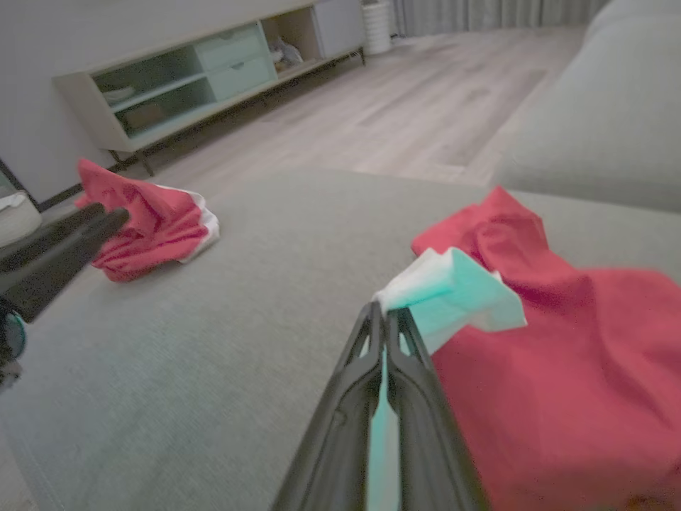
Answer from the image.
> How far back from the lens is point (157, 193)? Give it in centimeters. Leave out the unit.
43
> How far away from the viewer does point (522, 107) sit? Give it in centimeters. Leave out the unit.
157
> Need depth of point (606, 453) from the camera. Give it in centimeters. Leave out the unit.
12
> Find the depth of point (291, 57). Give it in centimeters. Leave out the unit.
260
